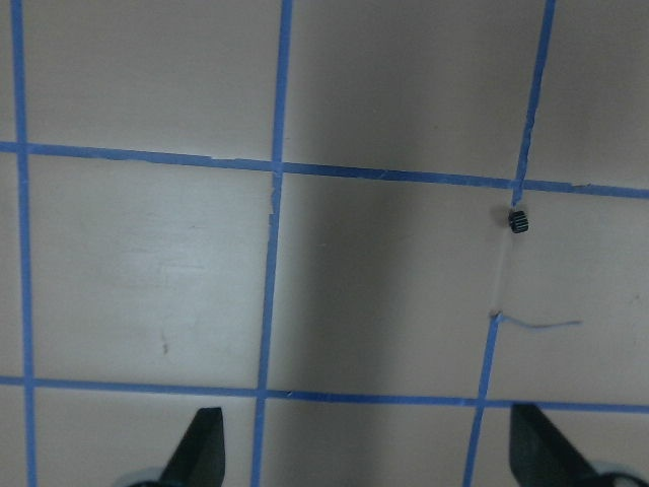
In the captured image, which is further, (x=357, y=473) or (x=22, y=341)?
(x=357, y=473)

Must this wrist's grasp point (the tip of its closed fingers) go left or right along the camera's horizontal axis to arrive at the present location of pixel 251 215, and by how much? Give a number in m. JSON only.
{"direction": "left", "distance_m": 0.087}

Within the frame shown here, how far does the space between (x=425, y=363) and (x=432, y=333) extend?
0.116 feet

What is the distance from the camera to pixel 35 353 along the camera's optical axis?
0.48 meters

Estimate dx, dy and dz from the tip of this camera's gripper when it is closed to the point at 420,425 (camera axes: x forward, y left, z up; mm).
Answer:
(363, -91, -143)

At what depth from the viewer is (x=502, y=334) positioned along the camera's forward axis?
0.51 m

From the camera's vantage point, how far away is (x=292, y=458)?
0.52m

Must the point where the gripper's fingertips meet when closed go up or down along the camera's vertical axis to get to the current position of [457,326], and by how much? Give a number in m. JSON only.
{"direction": "down", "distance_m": 0.029}

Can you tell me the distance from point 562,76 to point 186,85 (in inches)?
14.14

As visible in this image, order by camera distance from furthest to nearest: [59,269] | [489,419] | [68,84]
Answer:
[489,419], [59,269], [68,84]

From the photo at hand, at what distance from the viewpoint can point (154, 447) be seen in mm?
512

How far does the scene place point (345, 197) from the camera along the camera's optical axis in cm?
46.7

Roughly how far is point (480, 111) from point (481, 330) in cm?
22.7

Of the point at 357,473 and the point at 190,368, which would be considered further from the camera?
the point at 357,473

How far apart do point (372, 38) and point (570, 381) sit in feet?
1.39

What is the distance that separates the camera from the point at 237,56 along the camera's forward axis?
43.5 centimetres

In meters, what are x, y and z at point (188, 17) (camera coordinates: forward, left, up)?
(0.426, 0.126, 0.206)

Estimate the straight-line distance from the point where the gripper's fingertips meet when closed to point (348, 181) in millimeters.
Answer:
327

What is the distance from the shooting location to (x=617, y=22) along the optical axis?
447mm

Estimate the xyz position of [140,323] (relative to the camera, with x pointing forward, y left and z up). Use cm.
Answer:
(48.2, 19.1, -8.0)

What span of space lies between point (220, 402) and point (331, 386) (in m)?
0.12

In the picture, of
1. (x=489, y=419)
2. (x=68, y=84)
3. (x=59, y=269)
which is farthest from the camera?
(x=489, y=419)

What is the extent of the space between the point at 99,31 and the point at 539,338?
0.53 m

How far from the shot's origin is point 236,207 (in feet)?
1.52

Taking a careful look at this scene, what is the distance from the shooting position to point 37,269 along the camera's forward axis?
0.47m

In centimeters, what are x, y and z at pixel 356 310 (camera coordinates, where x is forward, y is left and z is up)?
(49.2, -3.1, -6.9)
